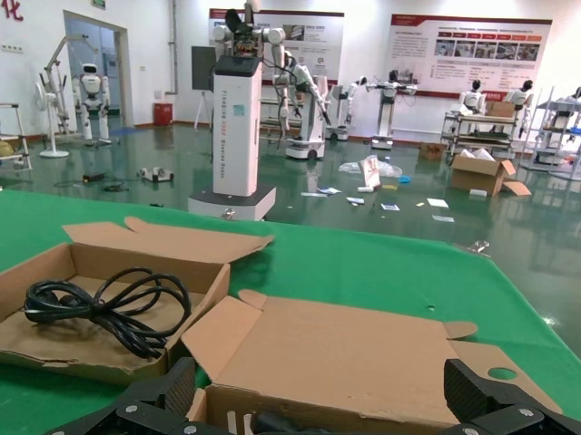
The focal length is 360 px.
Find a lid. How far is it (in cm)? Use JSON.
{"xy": [164, 240], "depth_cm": 64.9}
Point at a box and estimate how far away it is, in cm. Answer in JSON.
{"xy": [75, 348], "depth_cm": 38.7}
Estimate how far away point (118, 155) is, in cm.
507.6
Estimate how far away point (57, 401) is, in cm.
32.2
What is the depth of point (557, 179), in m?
5.40
